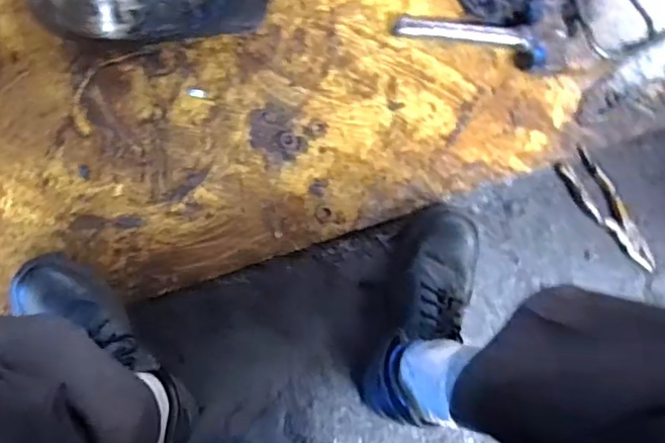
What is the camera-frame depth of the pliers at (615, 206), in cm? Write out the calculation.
Edge pixels: (562, 161), (653, 273)
Real size across the view ~ 19.7 cm
Size in the image = sqrt((653 - 562)**2 + (273 - 161)**2) = 144 px
Focal length ~ 580 px
Depth = focal length * real size / size in the image = 580 * 19.7 / 144 = 79.3 cm
